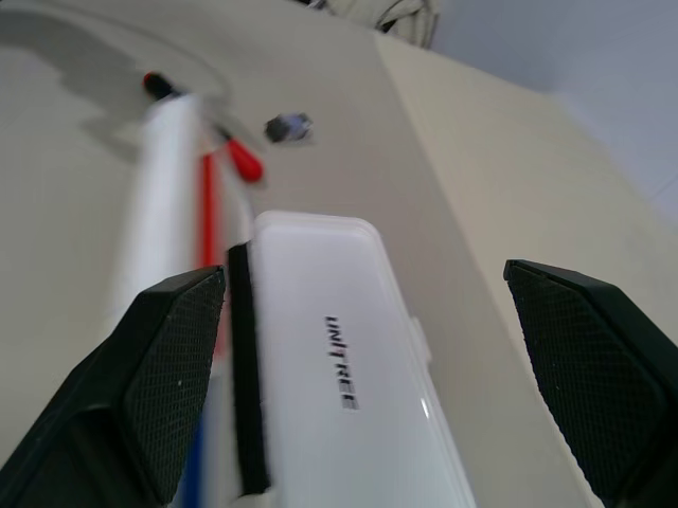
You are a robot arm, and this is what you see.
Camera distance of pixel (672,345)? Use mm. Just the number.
63
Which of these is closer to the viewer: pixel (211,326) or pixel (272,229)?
pixel (211,326)
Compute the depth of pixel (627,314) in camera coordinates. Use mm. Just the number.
68
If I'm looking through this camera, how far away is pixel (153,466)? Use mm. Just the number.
63
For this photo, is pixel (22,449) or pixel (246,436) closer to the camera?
pixel (22,449)
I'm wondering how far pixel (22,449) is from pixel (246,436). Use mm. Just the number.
143
